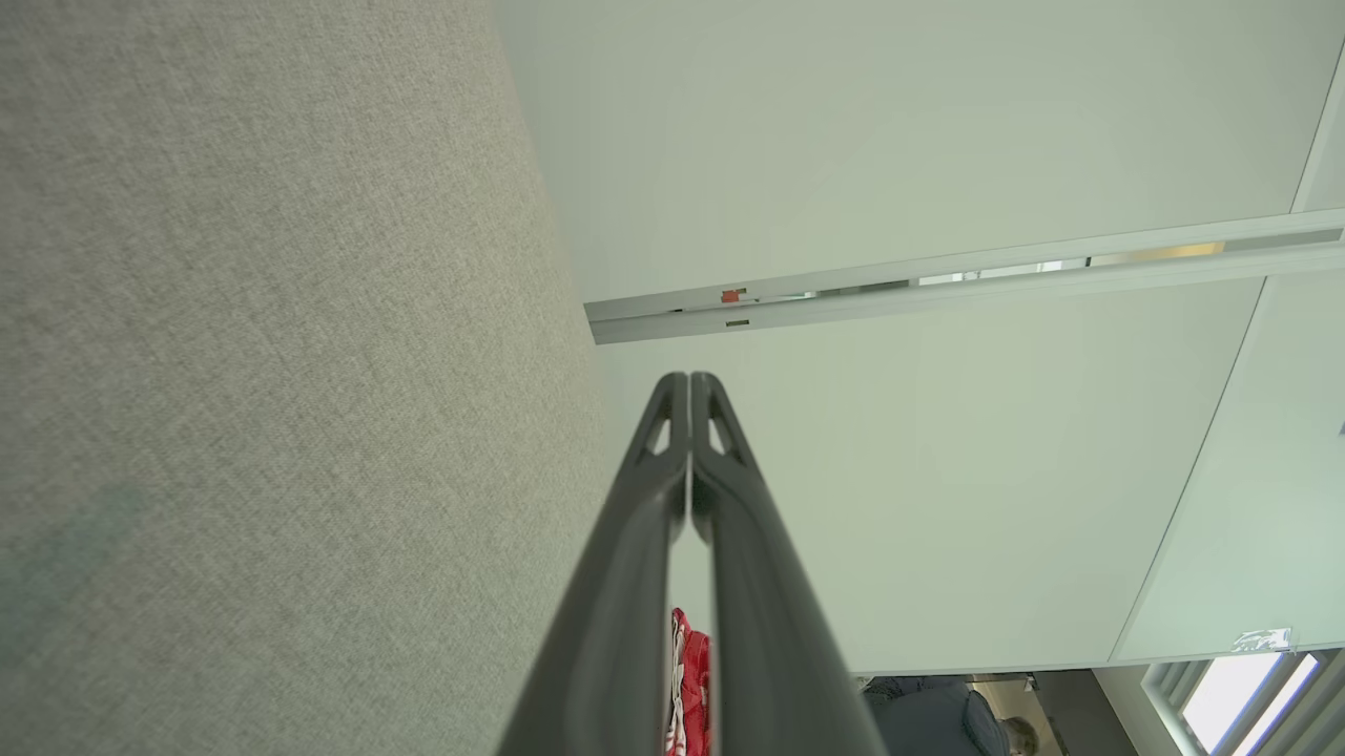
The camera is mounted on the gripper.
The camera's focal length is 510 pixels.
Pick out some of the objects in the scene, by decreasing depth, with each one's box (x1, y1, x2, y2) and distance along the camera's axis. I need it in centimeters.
- white cabinet: [598, 279, 1261, 672], 89.8 cm
- white cabinet: [495, 0, 1345, 301], 66.1 cm

